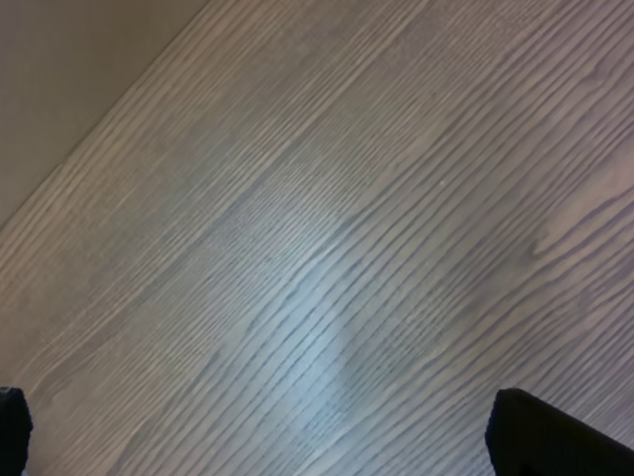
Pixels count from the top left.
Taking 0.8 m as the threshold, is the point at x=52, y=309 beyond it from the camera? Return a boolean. false
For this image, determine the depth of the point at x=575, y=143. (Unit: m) around 0.418 m
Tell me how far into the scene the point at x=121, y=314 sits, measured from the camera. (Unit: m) around 0.442 m
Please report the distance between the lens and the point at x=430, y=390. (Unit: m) around 0.402 m
